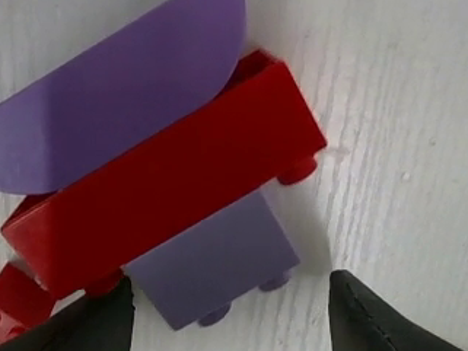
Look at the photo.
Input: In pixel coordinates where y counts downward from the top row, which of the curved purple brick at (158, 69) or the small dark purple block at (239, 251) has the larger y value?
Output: The small dark purple block
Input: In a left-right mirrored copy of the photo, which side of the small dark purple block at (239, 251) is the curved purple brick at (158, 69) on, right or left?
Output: Right
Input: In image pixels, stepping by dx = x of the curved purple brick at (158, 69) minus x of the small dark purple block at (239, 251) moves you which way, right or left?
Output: Left
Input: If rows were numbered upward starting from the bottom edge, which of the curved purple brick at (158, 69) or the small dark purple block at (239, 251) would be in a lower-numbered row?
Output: The small dark purple block
